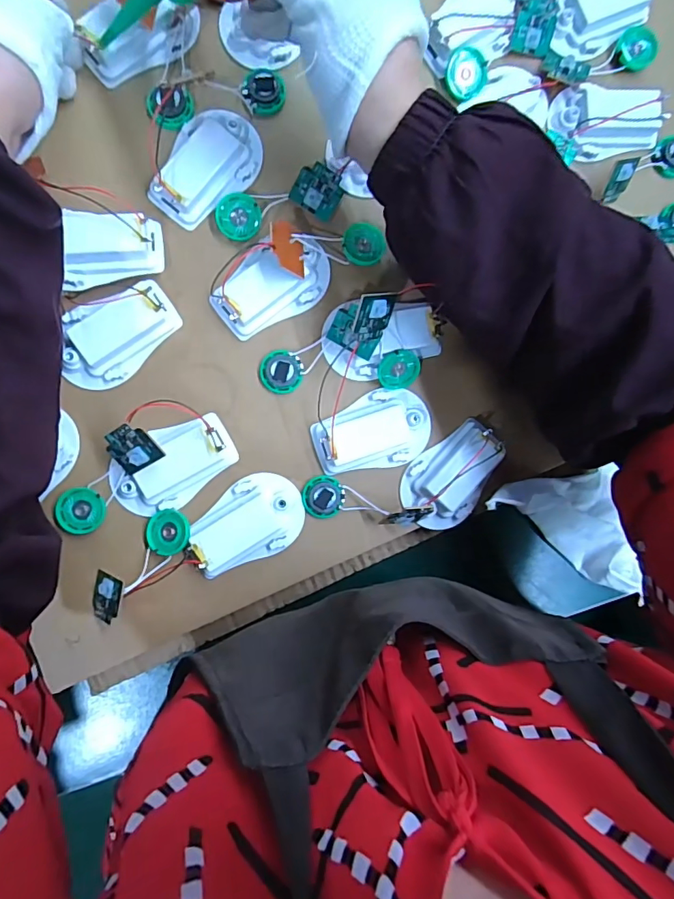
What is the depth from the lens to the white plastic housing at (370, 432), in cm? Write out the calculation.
Edges: (311, 438), (432, 422)
Physical span across the line of sight ≈ 8.2 cm
Span in pixels = √((432 - 311)² + (438 - 422)²) = 122 px
Focal length ≈ 480 px
Distance from the camera = focal length × physical span / span in pixels = 480 × 8.2 / 122 = 32.3 cm
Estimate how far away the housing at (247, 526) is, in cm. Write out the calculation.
Edges: (191, 547), (302, 498)
Physical span across the line of sight ≈ 7.9 cm
Span in pixels = √((302 - 191)² + (547 - 498)²) = 121 px
Distance from the camera = focal length × physical span / span in pixels = 480 × 7.9 / 121 = 31.3 cm
